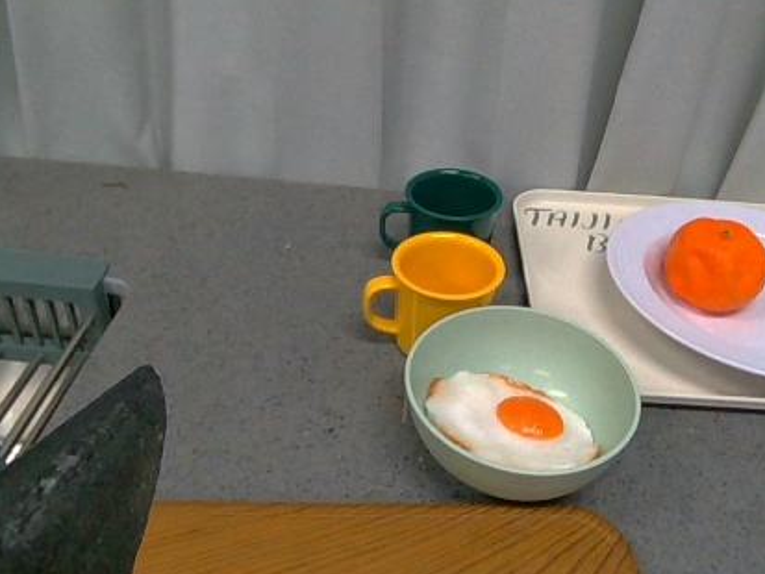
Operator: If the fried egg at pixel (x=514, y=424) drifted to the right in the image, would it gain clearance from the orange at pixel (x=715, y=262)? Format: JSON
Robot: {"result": "no"}
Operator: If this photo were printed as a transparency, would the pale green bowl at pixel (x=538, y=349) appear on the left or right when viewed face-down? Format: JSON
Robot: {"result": "left"}
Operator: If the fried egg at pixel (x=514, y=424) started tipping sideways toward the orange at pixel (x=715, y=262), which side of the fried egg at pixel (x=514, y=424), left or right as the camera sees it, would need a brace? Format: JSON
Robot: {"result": "right"}
